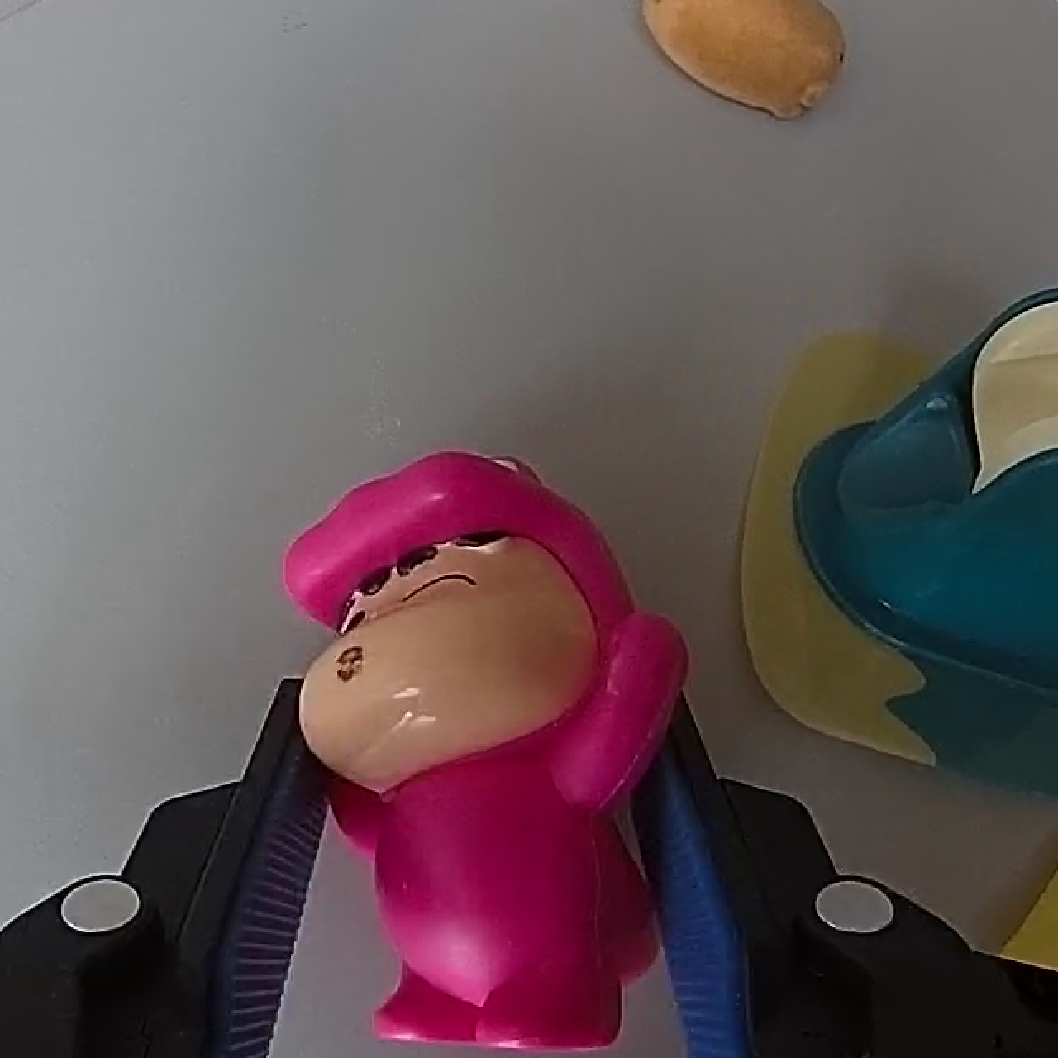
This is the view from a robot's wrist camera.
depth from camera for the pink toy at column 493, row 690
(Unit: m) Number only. 0.095
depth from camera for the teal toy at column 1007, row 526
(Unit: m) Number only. 0.123
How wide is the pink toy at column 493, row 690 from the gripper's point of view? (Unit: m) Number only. 0.033
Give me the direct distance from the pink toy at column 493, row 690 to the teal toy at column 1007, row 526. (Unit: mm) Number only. 75
